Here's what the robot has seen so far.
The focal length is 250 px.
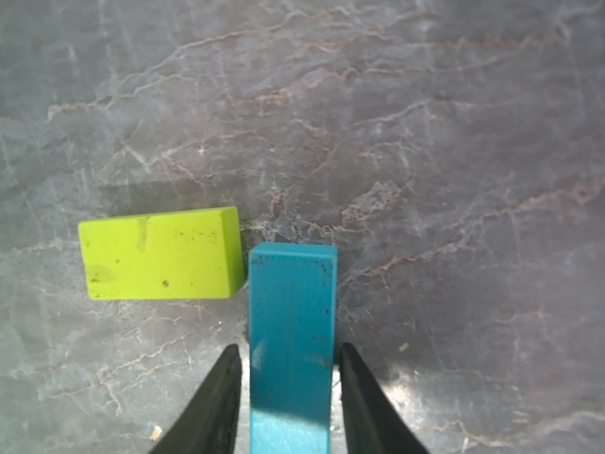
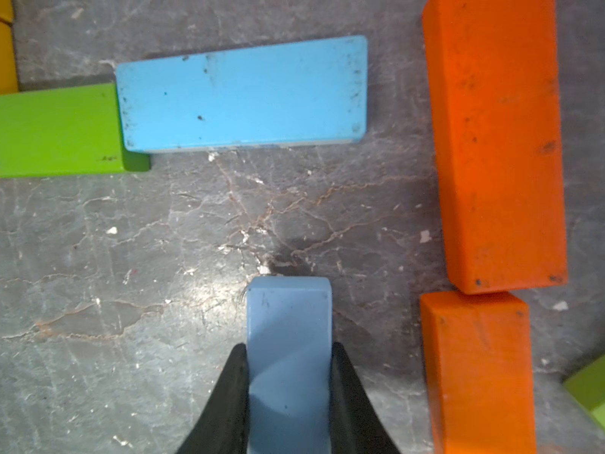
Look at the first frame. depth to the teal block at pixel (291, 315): 0.084 metres.
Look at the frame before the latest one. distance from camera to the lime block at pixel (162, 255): 0.090 metres.
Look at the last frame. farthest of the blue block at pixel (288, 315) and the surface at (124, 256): The surface at (124, 256).
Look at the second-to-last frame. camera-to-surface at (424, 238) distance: 0.092 metres.
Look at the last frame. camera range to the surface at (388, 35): 0.089 metres.
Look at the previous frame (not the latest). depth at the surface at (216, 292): 0.089 metres.
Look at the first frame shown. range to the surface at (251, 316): 0.085 metres.
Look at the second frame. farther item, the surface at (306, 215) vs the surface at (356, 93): The surface at (306, 215).
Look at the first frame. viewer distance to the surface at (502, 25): 0.080 metres.
